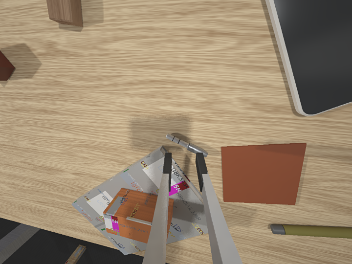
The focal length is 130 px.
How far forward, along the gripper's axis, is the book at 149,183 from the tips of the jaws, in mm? ~28 millimetres.
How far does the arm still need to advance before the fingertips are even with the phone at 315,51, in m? ~0.033 metres.
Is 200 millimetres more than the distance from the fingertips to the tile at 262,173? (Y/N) Y.
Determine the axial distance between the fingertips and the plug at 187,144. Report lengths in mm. ~35 millimetres.
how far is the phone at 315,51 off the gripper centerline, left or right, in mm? 104 millimetres right.
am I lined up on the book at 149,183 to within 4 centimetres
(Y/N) N.
